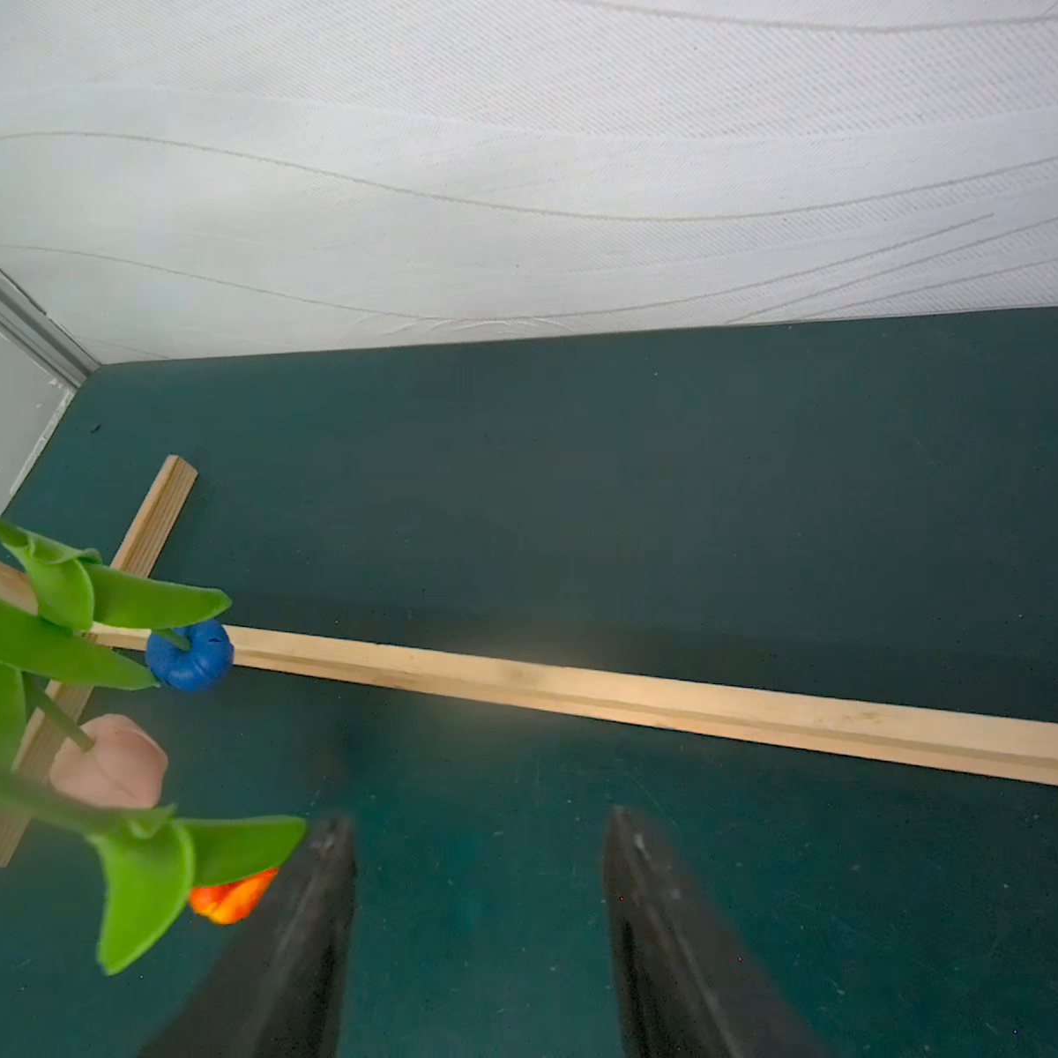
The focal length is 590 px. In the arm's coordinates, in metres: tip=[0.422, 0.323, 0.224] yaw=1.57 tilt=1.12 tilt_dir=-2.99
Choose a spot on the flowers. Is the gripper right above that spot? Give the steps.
Flowers: pixel (191, 654)
Where the gripper would land: (615, 935)
Gap right in the picture ≈ -0.184 m
Gap up in the picture ≈ 0.106 m
Picture right, in the arm's axes = (cos(yaw), sin(yaw)) = (cos(1.57), sin(1.57)) = (0.001, 1.000)
Picture up, in the arm's axes = (-sin(yaw), cos(yaw)) = (-1.000, 0.001)
Move = gap right × picture right + gap up × picture up = -0.184 × (0.001, 1.000) + 0.106 × (-1.000, 0.001) = (-0.106, -0.184) m
New position = tip + move = (0.422, 0.323) + (-0.106, -0.184) = (0.316, 0.139) m
Distance to move = √((-0.106)² + (-0.184)²) = 0.212 m
Lined up (within 0.02 m)? 0.212 ≥ 0.02, so no
